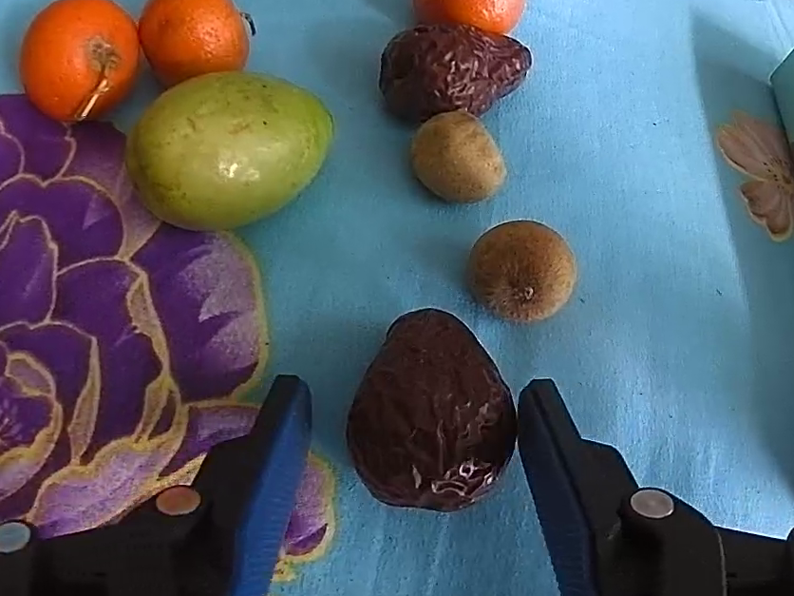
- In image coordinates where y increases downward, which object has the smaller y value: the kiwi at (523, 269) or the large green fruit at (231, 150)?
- the large green fruit
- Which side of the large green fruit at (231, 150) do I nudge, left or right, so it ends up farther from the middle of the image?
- right
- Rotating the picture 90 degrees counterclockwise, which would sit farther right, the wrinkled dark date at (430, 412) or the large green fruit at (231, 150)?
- the wrinkled dark date
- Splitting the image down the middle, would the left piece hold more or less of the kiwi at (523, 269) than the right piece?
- less
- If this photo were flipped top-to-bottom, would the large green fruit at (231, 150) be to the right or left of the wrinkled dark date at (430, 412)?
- left
